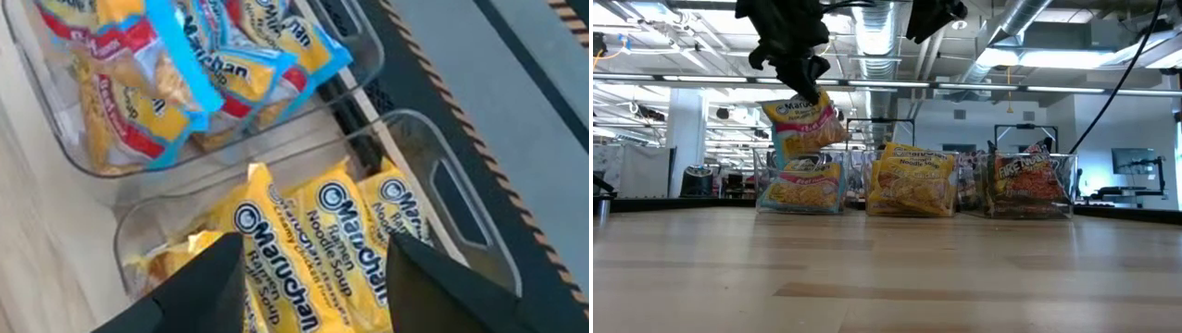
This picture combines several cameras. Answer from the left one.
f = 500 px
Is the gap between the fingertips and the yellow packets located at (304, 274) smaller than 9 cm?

nope

